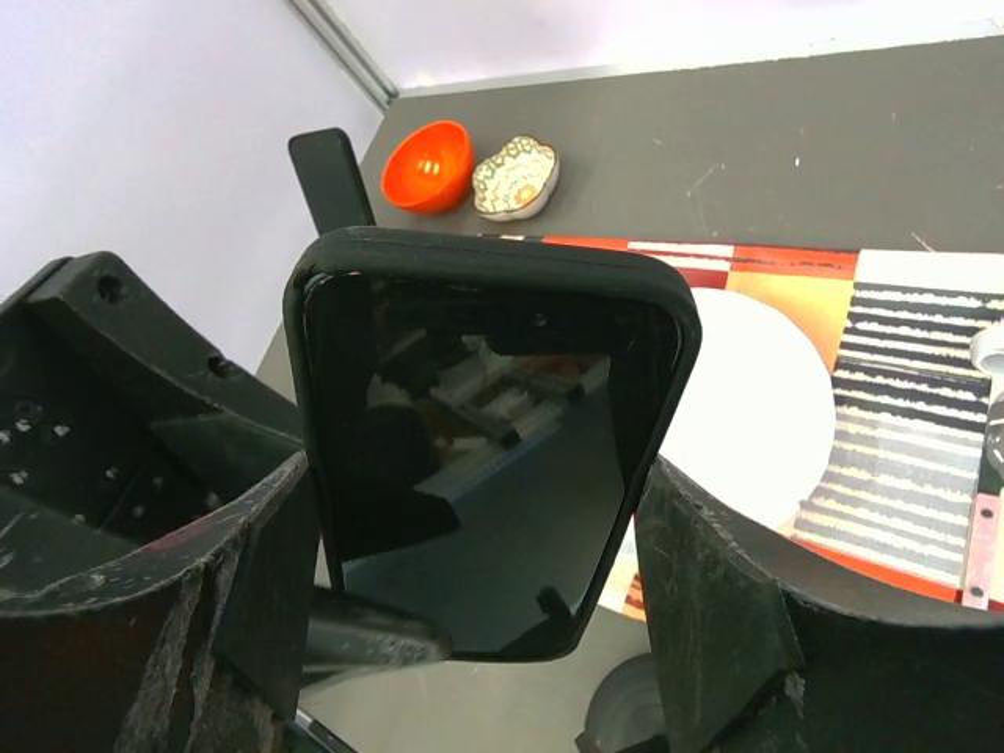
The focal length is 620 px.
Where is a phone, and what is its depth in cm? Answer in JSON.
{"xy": [490, 383], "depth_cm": 11.8}
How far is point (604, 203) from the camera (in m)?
0.60
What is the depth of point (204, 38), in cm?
68.9
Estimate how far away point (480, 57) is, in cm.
76.4
